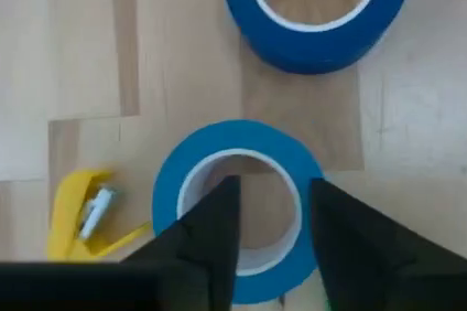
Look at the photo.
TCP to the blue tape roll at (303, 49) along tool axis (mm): 26
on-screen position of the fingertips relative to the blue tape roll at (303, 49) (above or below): below
